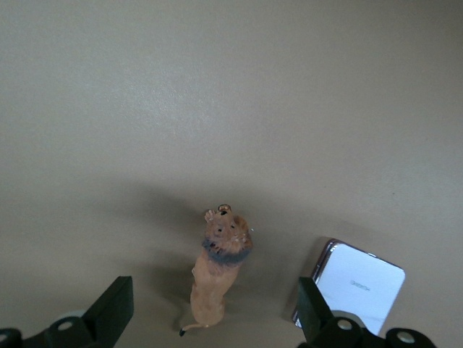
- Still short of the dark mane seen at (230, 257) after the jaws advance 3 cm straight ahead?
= no
